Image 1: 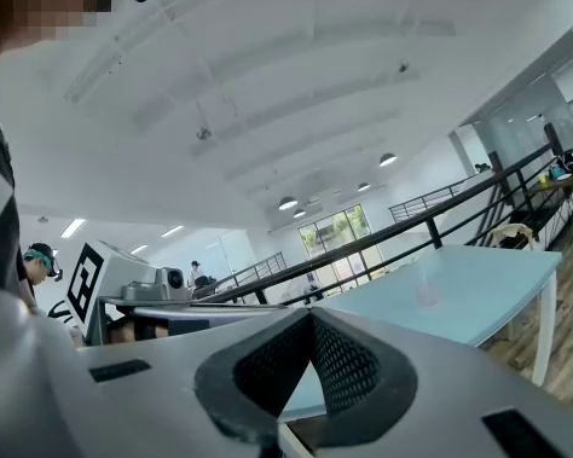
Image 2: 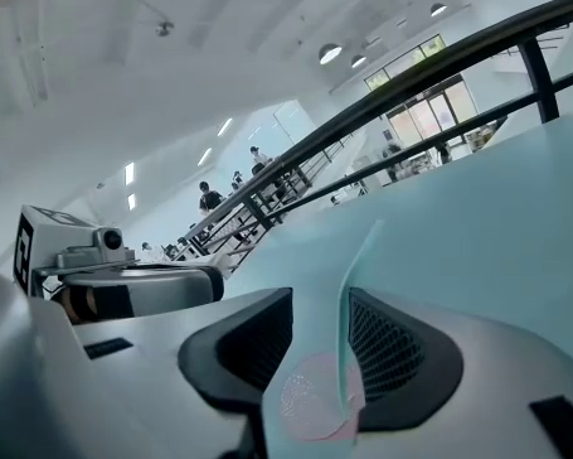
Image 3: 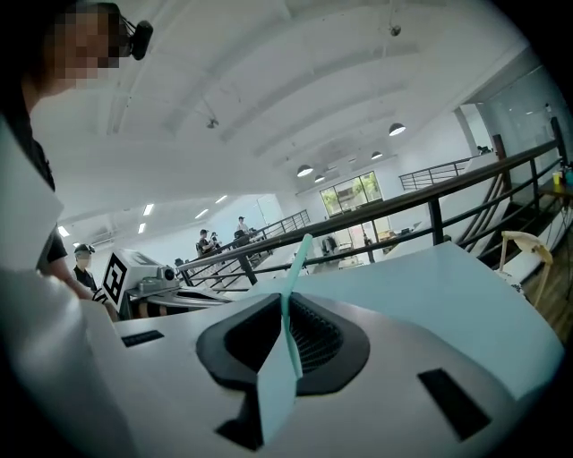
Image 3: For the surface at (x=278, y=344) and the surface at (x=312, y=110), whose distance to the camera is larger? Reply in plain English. When the surface at (x=278, y=344) and the surface at (x=312, y=110) are compared by camera distance, the farther is the surface at (x=312, y=110).
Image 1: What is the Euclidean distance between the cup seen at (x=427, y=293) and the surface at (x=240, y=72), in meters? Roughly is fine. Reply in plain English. The segment joining the cup seen at (x=427, y=293) and the surface at (x=240, y=72) has a length of 3.3 meters.
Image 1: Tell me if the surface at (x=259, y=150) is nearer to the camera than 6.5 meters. yep
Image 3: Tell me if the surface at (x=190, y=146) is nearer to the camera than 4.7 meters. yep
